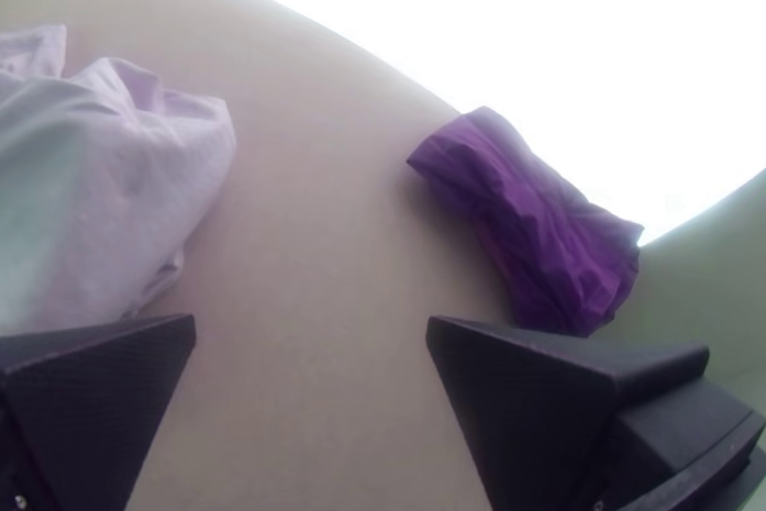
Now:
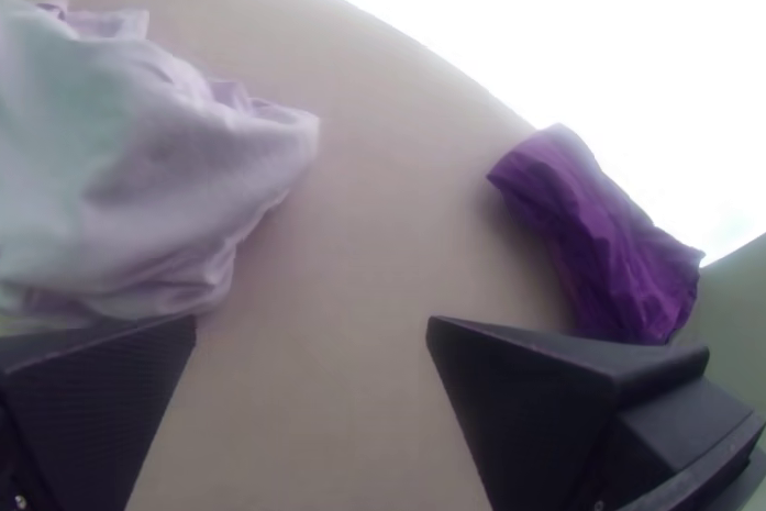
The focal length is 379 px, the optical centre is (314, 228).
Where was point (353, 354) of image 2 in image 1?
[276, 343]
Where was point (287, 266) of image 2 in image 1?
[205, 259]
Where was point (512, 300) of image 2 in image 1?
[446, 282]
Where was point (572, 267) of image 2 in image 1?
[501, 246]
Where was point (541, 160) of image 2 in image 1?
[462, 143]
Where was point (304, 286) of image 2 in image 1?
[224, 278]
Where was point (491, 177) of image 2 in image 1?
[411, 162]
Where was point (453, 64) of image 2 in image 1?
[376, 53]
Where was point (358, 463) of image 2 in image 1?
[292, 451]
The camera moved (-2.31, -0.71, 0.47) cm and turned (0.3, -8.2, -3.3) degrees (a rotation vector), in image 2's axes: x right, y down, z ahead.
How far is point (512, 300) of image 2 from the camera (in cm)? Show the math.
Match in image 1: (446, 282)
Lens distortion: too large to triangulate
Depth ≈ 32.1 cm
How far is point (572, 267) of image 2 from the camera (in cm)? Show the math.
Match in image 1: (501, 246)
Lens distortion: too large to triangulate
Depth ≈ 31.7 cm
